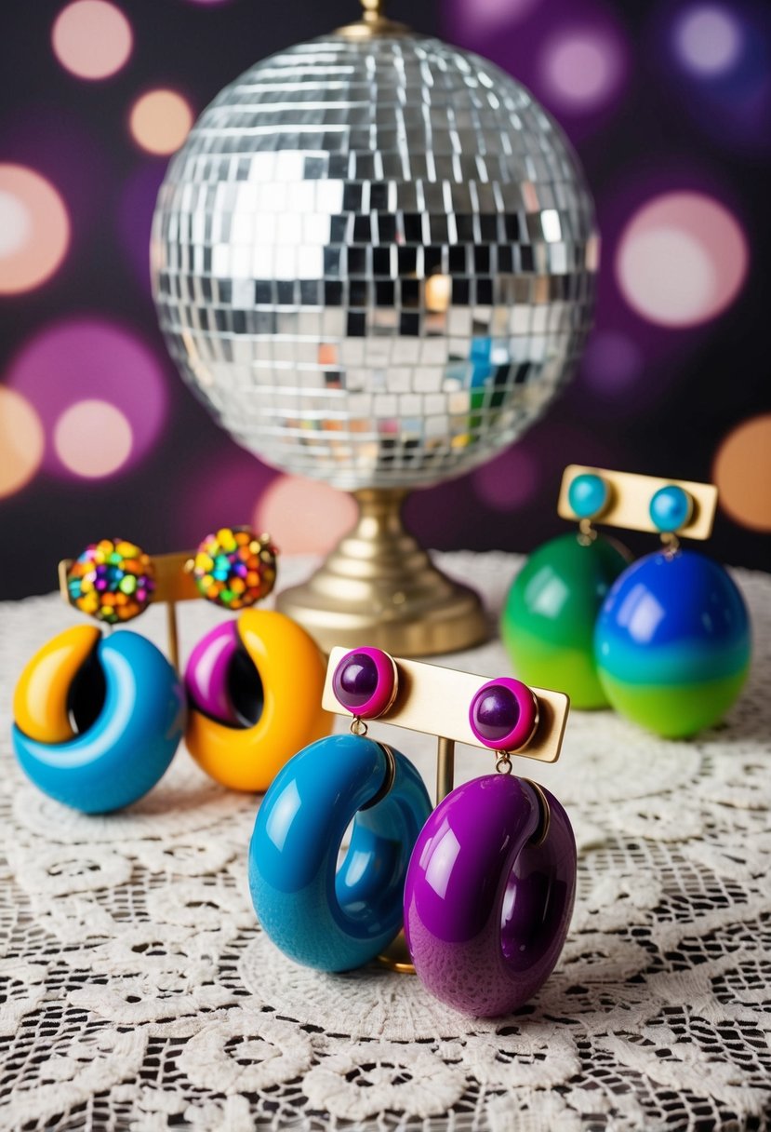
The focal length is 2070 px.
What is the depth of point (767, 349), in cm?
73.9
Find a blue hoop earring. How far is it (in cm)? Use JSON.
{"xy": [316, 833], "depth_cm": 38.9}
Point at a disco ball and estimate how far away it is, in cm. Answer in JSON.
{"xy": [376, 260], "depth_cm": 54.0}
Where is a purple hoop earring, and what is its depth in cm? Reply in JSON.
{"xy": [493, 875], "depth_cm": 37.8}
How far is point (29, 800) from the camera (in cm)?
49.3
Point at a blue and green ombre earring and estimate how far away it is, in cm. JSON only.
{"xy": [674, 630], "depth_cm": 51.4}
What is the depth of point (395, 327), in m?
0.55
